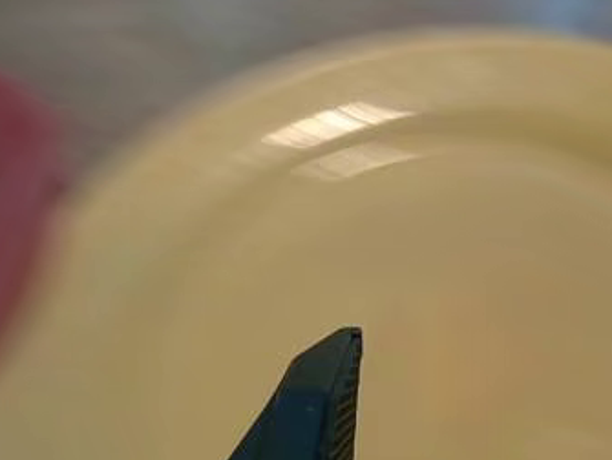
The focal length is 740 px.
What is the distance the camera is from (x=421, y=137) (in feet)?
0.726

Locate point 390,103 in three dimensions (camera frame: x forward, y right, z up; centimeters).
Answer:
(22.3, 2.5, 3.8)

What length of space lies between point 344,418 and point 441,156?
0.462 feet

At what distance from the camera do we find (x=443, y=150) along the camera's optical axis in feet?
0.719

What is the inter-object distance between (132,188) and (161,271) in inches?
1.00

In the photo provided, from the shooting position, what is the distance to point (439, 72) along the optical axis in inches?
8.77

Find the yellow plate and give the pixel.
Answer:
[464,375]

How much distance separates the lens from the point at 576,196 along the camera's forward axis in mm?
198

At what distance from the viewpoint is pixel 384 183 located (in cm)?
21.5

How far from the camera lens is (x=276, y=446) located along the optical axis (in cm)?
7.7

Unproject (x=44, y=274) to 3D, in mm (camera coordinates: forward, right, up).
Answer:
(188, -62, -11)

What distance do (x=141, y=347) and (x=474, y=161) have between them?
105 millimetres

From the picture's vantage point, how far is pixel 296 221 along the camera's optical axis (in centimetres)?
21.0

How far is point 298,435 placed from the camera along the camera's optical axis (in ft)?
0.256

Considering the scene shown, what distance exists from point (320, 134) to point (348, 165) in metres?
0.012
